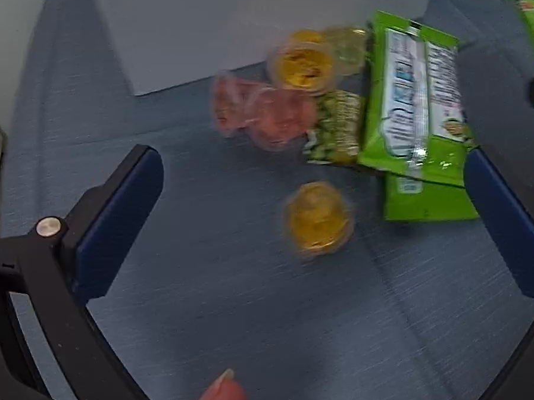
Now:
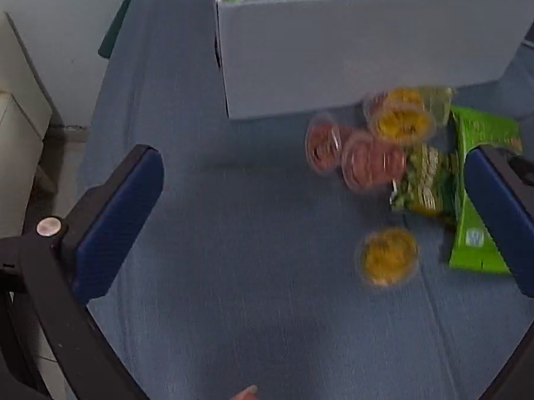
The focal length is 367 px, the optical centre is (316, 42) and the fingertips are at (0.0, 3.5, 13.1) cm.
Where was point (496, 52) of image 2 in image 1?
out of view
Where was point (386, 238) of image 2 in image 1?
[309, 196]
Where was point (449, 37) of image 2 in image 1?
out of view
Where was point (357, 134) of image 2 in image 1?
[261, 87]
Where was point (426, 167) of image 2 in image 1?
[345, 113]
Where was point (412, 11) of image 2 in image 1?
out of view
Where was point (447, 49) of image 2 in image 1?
out of view
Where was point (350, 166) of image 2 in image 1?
[257, 122]
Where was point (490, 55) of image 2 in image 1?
out of view
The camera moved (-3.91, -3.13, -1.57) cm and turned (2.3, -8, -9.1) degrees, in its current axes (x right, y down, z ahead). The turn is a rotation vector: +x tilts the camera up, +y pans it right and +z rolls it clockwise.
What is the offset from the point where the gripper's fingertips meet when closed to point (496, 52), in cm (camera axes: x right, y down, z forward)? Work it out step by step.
Same point in image 1: out of view, so can't triangulate
Estimated depth ≈ 32.6 cm
Right of the camera ≈ 17.5 cm
Down from the camera ≈ 1.0 cm
Offset = (right, down, depth) - fingertips = (17.5, 1.0, 32.6) - (0.0, 3.5, 13.1) = (17.5, -2.5, 19.5) cm
Between the fingers? no
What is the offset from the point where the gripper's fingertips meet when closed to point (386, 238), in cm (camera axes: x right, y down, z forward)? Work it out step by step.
Same point in image 1: (309, 196)
Lens distortion: too large to triangulate
Estimated depth ≈ 22.9 cm
Right of the camera ≈ 4.9 cm
Down from the camera ≈ 13.8 cm
Offset = (right, down, depth) - fingertips = (4.9, 13.8, 22.9) - (0.0, 3.5, 13.1) = (4.9, 10.3, 9.8) cm
Between the fingers? no
